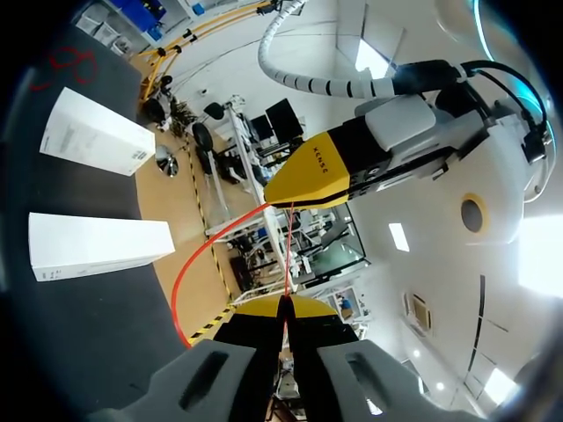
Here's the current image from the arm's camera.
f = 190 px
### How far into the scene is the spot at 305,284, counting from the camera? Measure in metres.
5.679 m

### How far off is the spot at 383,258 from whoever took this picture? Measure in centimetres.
438.0 cm

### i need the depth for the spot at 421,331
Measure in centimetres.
259.2 cm

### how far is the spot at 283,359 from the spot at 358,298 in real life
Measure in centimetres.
246.2 cm

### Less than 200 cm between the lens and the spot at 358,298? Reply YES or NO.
NO

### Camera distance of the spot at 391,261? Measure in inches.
154.7 in

